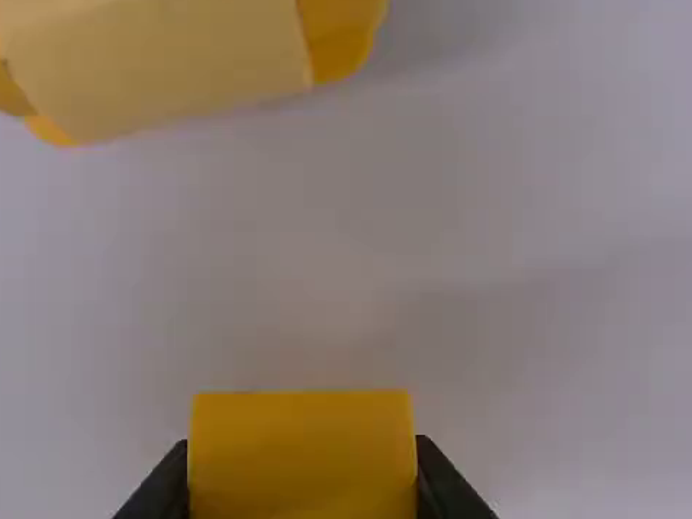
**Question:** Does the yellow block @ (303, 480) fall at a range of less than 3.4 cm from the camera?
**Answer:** no

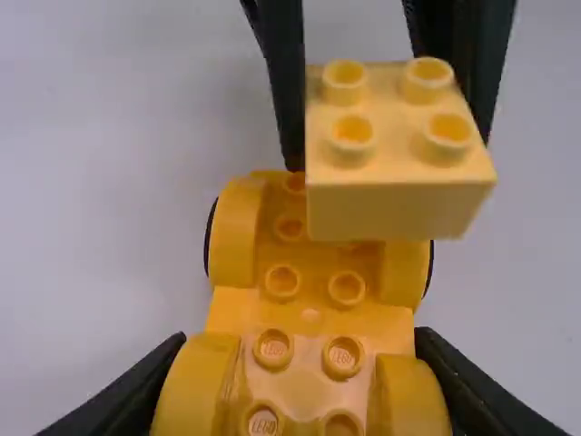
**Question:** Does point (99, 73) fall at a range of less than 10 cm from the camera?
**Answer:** no

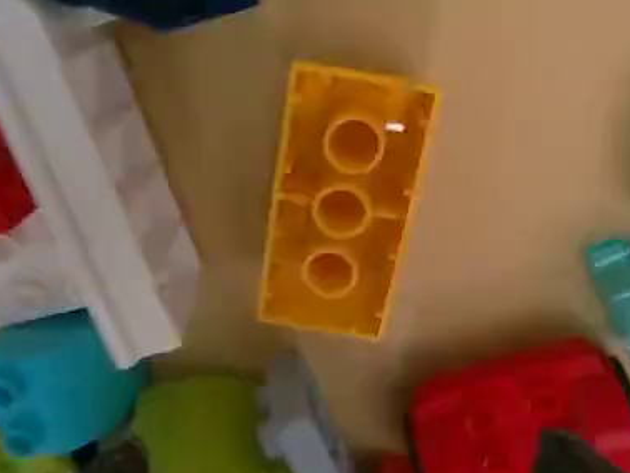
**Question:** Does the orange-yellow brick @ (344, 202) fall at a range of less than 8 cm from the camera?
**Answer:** no

